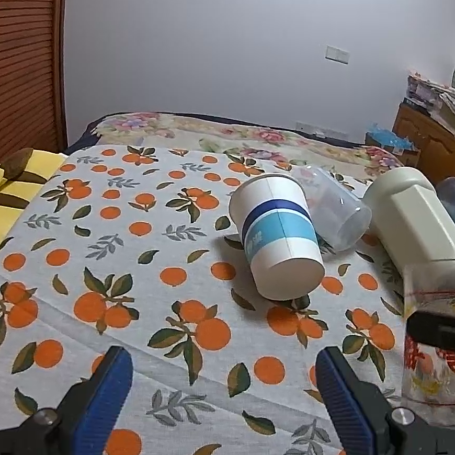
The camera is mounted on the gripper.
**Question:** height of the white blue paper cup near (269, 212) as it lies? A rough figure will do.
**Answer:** 0.06 metres

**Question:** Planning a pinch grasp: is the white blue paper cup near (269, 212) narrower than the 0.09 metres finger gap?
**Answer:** yes

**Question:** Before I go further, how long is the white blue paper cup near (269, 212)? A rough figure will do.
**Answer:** 0.10 metres

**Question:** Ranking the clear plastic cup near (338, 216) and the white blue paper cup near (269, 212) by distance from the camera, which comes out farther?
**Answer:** the clear plastic cup

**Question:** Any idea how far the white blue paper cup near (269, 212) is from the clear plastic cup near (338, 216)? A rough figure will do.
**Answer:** 0.09 metres

